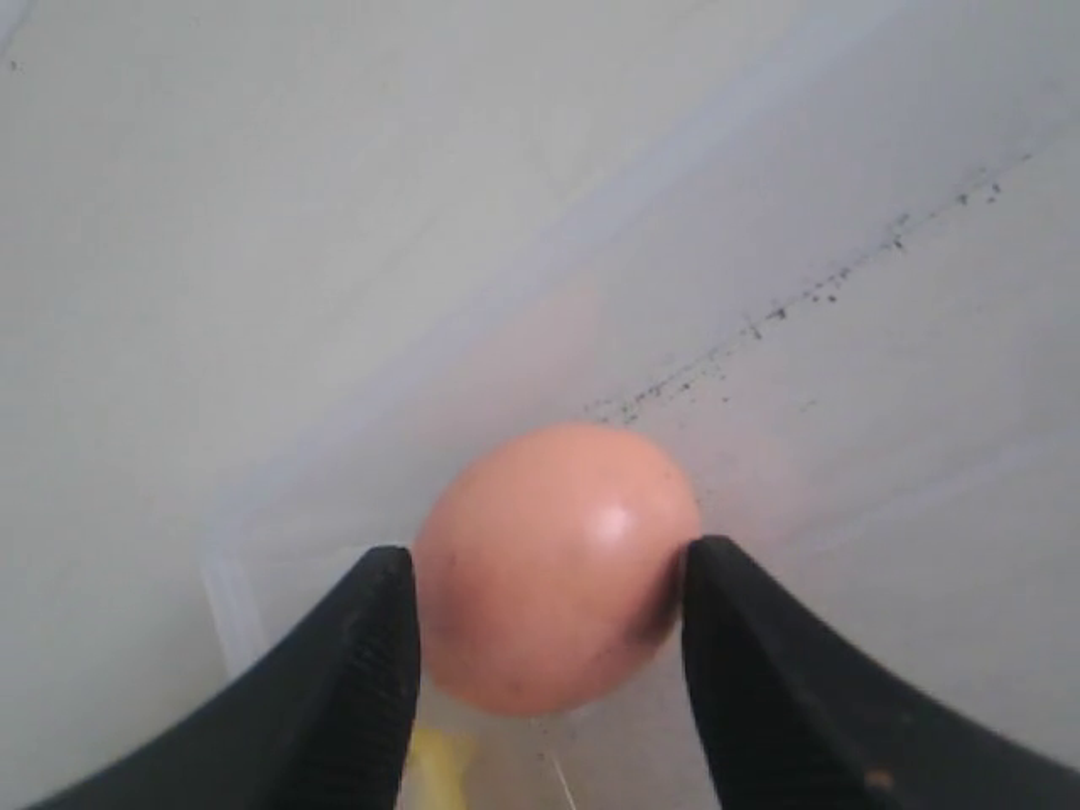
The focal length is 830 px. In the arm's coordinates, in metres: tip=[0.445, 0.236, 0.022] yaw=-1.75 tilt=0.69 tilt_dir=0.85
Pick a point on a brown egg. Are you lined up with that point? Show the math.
Brown egg: pixel (549, 552)
Where the gripper would land if lowered straight down: (548, 606)
Gap right in the picture ≈ 0.001 m
Gap up in the picture ≈ 0.008 m
Picture right, in the arm's axes = (cos(yaw), sin(yaw)) = (cos(-1.75), sin(-1.75)) = (-0.178, -0.984)
Picture up, in the arm's axes = (-sin(yaw), cos(yaw)) = (0.984, -0.178)
Move = gap right × picture right + gap up × picture up = 0.001 × (-0.178, -0.984) + 0.008 × (0.984, -0.178) = (0.008, -0.002) m
Goal = tip + move = (0.445, 0.236) + (0.008, -0.002) = (0.453, 0.234) m
Distance to move = √(0.008² + (-0.002)²) = 0.008 m
Lined up (within 0.02 m)? 0.008 < 0.02, so yes
